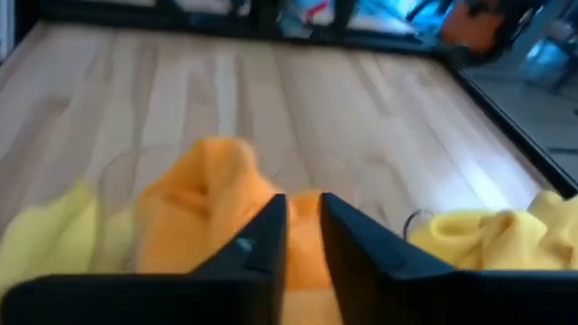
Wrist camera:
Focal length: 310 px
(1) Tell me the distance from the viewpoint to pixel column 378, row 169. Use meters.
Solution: 0.39
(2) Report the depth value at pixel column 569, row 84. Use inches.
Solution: 106
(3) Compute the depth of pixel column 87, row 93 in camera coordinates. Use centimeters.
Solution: 38
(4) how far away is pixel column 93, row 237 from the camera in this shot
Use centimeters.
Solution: 24
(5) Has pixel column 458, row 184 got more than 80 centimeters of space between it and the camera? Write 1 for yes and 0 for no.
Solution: 0
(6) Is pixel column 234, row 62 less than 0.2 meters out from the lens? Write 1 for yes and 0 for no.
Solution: 0
